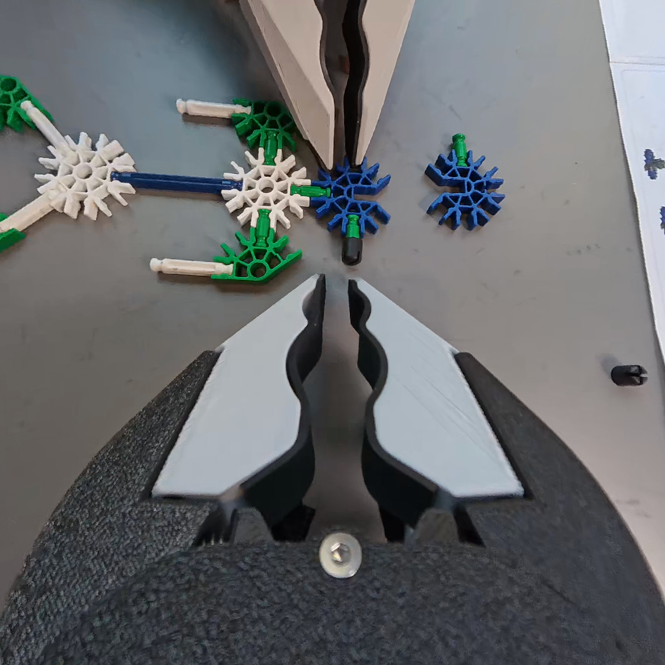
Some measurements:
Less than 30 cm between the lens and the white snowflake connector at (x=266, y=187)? Yes.
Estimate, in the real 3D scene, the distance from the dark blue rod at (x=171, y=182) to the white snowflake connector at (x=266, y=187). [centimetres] 4.0 cm.
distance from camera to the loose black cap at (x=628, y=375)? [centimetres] 15.0 cm.
